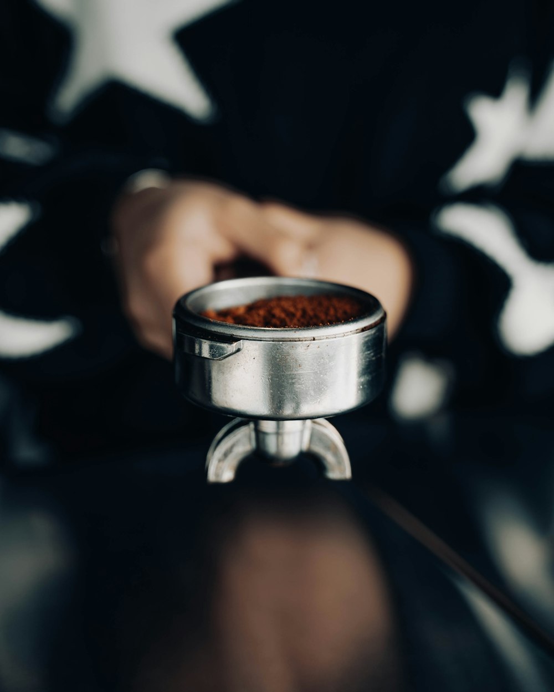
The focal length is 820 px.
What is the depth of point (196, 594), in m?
0.325
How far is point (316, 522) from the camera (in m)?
0.372
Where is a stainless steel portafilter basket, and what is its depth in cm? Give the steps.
Pixel: (277, 372)
Edge pixels: (175, 354), (379, 391)
Span in the image = sqrt((379 - 175)**2 + (391 - 354)**2) = 207 px
Physical span ~ 6.6 cm
Depth = focal length * physical span / span in the image = 820 * 6.6 / 207 = 26.1 cm
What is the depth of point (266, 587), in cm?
33.1
